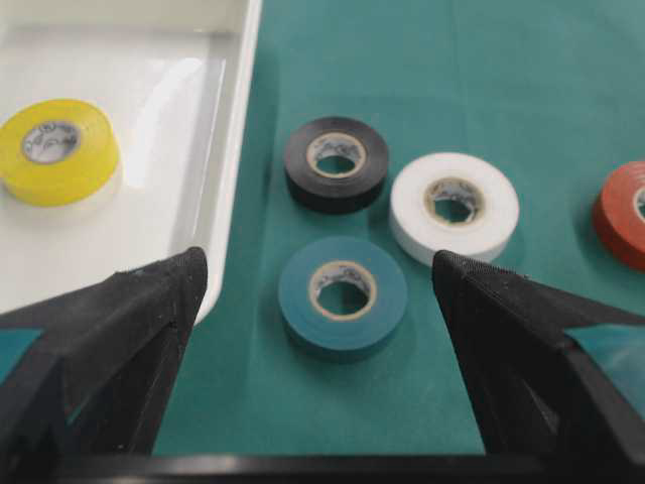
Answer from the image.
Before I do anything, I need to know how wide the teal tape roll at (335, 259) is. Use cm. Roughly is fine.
About 7 cm across.

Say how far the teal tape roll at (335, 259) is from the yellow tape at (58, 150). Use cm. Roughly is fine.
approx 19 cm

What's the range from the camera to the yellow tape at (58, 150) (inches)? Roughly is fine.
Its depth is about 16 in.

